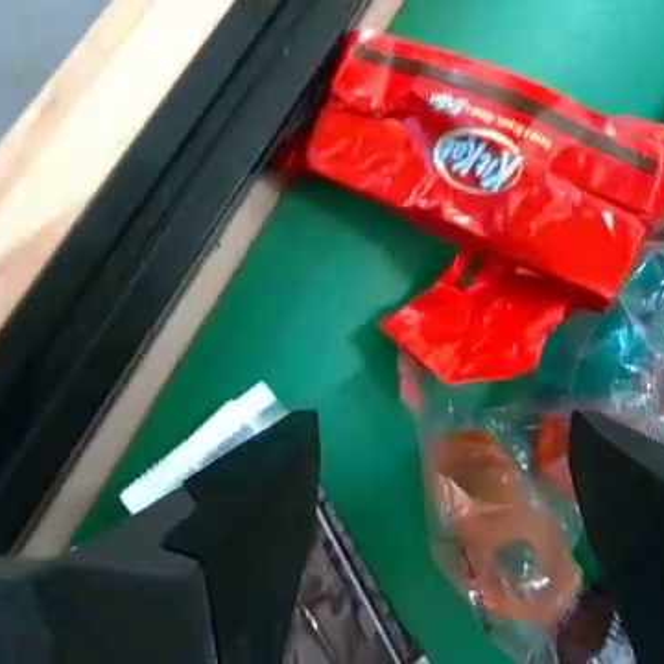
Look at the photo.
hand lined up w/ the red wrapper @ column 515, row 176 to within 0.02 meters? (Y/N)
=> N.
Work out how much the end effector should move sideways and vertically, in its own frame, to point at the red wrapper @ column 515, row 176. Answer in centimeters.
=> right: 1.2, then up: 4.5
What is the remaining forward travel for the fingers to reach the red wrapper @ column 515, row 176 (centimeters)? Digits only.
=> 2.1
